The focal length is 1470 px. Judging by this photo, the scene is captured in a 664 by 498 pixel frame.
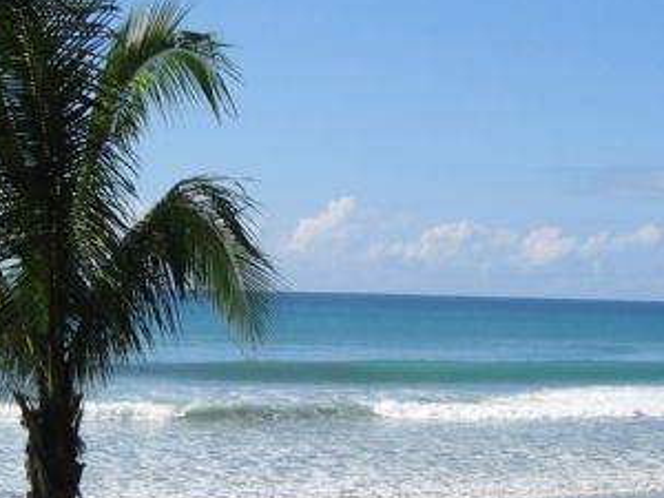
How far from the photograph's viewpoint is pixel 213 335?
51.5 meters

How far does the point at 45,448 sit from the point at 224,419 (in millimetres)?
21624

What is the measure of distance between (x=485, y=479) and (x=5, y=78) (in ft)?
52.3

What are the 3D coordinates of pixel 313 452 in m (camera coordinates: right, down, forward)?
(-0.31, 3.39, 24.64)

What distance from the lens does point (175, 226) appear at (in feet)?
26.8

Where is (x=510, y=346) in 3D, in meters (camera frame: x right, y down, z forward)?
(7.46, 4.07, 61.82)

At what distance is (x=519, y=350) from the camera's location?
58976 mm

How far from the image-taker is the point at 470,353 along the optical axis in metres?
56.2

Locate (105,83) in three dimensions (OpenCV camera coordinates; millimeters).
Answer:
(-1206, -883, 7812)

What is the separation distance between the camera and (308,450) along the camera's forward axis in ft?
81.7

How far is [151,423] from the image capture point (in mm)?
28120

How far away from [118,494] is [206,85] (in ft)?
39.2

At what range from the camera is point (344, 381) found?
40.1m

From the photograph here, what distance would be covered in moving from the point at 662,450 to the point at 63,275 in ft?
66.9

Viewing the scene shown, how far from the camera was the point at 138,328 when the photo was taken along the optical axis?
8.38 m

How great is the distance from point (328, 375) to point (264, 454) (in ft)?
59.1

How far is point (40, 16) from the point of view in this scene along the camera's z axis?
7021 millimetres
